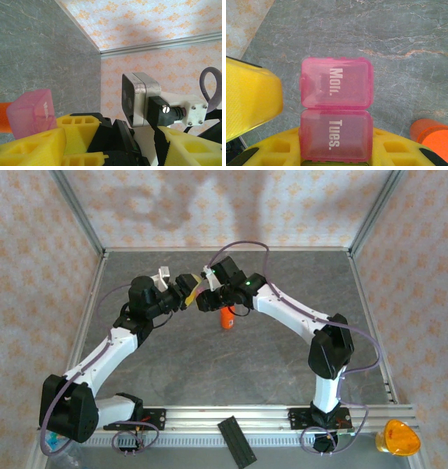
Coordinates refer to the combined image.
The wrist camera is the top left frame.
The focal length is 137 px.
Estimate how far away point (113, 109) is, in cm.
82.0
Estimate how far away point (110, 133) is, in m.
0.152
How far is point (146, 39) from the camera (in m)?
0.772
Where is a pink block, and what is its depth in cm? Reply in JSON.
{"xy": [31, 112], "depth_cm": 8.8}
